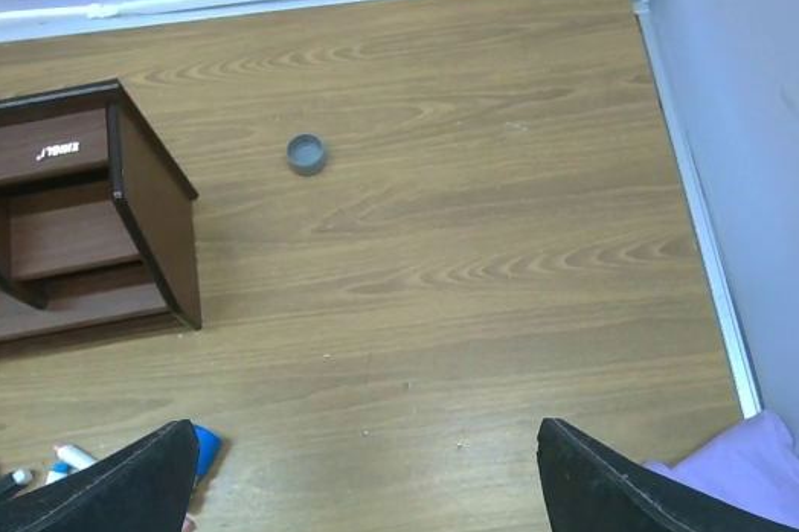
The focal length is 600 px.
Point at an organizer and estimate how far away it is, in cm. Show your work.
Location: (43, 206)
Endpoints: (19, 98), (61, 334)
Span in pixels = sqrt((61 - 19)^2 + (334 - 98)^2) = 240 px
Real span: about 16.2 cm
Distance = focal length * real span / span in pixels = 600 * 16.2 / 240 = 40.5 cm
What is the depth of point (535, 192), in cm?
50.5
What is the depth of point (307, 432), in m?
0.455
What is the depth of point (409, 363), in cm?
46.7
